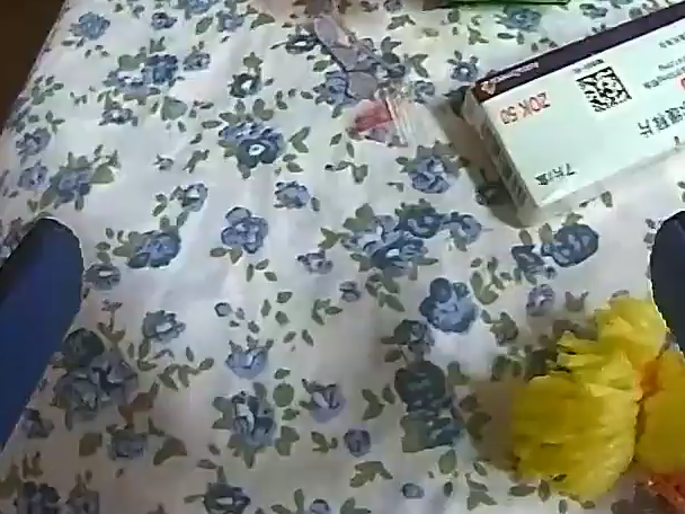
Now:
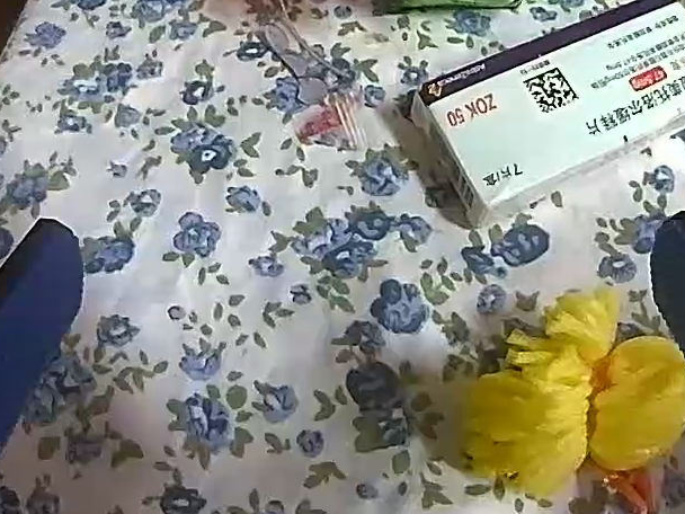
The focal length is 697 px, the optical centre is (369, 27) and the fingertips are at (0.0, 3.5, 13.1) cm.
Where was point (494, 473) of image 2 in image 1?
[540, 475]
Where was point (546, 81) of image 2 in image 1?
[599, 80]
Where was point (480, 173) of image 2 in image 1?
[532, 172]
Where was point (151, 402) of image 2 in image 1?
[196, 400]
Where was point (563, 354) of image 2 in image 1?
[613, 357]
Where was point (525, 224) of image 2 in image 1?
[575, 224]
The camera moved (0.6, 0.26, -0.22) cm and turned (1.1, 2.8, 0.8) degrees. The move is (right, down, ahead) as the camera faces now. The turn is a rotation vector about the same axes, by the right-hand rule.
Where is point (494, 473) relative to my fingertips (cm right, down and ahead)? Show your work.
Match in image 1: (540, 475)
Lens distortion: too large to triangulate
Depth by eye ≈ 14.1 cm
Right of the camera ≈ 3.0 cm
Down from the camera ≈ 10.8 cm
From the fingertips = (right, down, depth) − fingertips = (3.0, 10.8, 14.1) − (0.0, 3.5, 13.1) = (3.0, 7.3, 1.0) cm
Would the fingertips close on that exact spot? no
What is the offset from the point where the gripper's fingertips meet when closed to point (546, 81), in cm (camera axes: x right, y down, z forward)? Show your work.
Match in image 1: (599, 80)
Lens distortion: too large to triangulate
Depth by eye ≈ 21.0 cm
Right of the camera ≈ 5.5 cm
Down from the camera ≈ 1.7 cm
From the fingertips = (right, down, depth) − fingertips = (5.5, 1.7, 21.0) − (0.0, 3.5, 13.1) = (5.5, -1.8, 7.9) cm
Would the fingertips close on that exact spot? no
